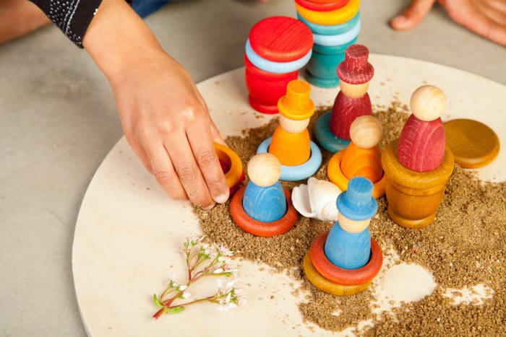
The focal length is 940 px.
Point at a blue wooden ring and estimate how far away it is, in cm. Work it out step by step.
Position in the image: (298, 169)
Endpoints: (256, 152), (319, 168)
Apparent span = sqrt((319 - 256)^2 + (168 - 152)^2) = 65 px
Actual span ≈ 4.7 cm
Depth = focal length * actual span / apparent span = 940 * 4.7 / 65 = 68.0 cm
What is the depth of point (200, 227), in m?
0.674
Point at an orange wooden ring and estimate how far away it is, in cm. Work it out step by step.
Position in the image: (342, 272)
Endpoints: (311, 258), (379, 270)
Apparent span = sqrt((379 - 311)^2 + (270 - 258)^2) = 69 px
Actual span ≈ 4.5 cm
Depth = focal length * actual span / apparent span = 940 * 4.5 / 69 = 61.3 cm
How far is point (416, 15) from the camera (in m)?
0.912
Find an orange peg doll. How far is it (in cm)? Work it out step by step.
Position in the image: (294, 135)
Endpoints: (293, 180), (296, 79)
Apparent span = sqrt((296 - 293)^2 + (180 - 79)^2) = 101 px
Actual span ≈ 7.3 cm
Depth = focal length * actual span / apparent span = 940 * 7.3 / 101 = 67.9 cm
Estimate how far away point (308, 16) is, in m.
0.744
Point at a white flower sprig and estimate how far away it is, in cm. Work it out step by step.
Position in the image: (196, 272)
Endpoints: (152, 316), (232, 254)
Apparent span = sqrt((232 - 152)^2 + (316 - 254)^2) = 101 px
Actual span ≈ 6.8 cm
Depth = focal length * actual span / apparent span = 940 * 6.8 / 101 = 63.3 cm
